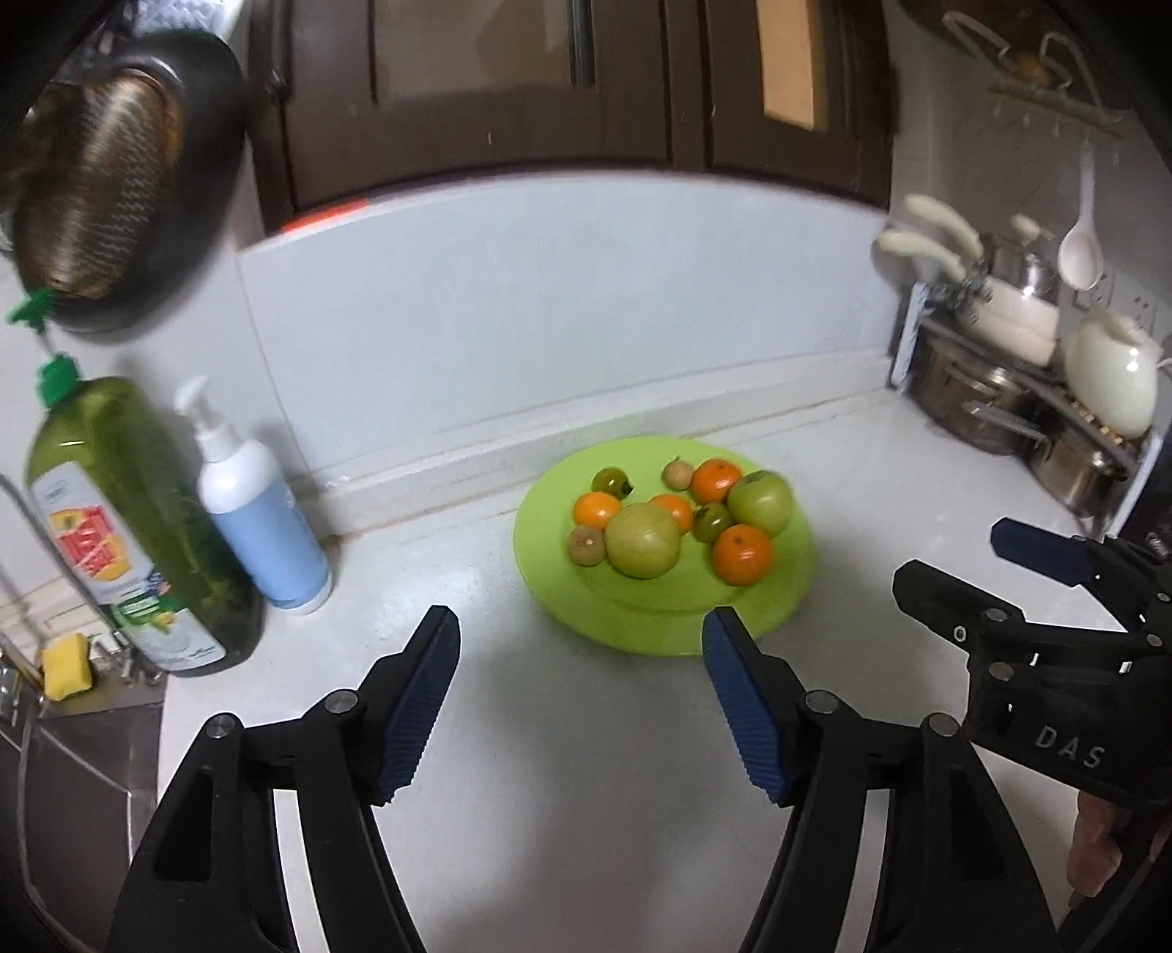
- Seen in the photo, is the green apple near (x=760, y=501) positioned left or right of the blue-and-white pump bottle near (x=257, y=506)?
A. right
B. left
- A
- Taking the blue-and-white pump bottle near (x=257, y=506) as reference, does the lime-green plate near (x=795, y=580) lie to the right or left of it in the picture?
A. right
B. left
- A
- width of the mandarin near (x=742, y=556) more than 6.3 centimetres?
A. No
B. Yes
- A
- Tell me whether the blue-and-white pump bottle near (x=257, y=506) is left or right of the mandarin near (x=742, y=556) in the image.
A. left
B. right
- A
